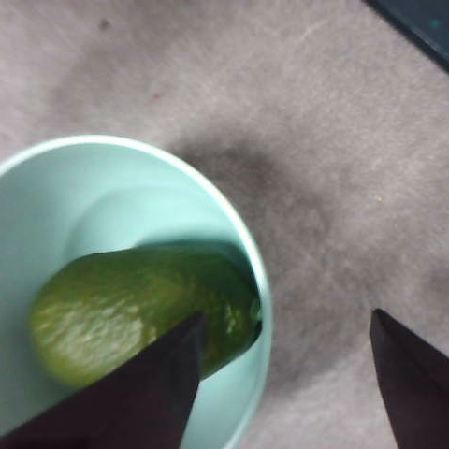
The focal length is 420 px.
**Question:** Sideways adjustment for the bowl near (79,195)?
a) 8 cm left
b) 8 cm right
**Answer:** a)

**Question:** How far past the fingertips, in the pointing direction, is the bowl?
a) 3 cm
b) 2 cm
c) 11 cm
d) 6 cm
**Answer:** d)

